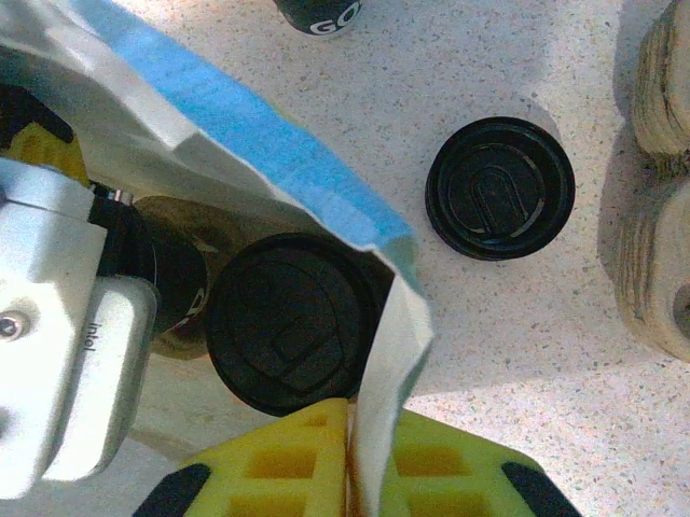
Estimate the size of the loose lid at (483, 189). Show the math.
Actual size: about 9.2 cm
Edges: (425, 189), (575, 189)
Apparent size = 575 - 425 = 150 px
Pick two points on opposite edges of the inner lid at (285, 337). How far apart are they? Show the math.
Actual size: about 8.6 cm
Edges: (263, 411), (316, 235)
Apparent size = sqrt((316 - 263)^2 + (411 - 235)^2) = 184 px
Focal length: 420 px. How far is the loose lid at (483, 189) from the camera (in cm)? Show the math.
Distance from the camera = focal length * actual size / apparent size = 420 * 9.2 / 150 = 25.8 cm
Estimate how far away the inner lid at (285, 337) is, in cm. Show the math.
Distance from the camera = focal length * actual size / apparent size = 420 * 8.6 / 184 = 19.6 cm
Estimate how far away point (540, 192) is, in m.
0.276
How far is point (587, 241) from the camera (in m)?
0.294
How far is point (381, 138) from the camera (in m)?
0.316
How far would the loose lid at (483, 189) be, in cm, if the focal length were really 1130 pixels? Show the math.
Distance from the camera = focal length * actual size / apparent size = 1130 * 9.2 / 150 = 69.3 cm
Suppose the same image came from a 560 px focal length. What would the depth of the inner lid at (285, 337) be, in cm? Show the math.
Distance from the camera = focal length * actual size / apparent size = 560 * 8.6 / 184 = 26.2 cm
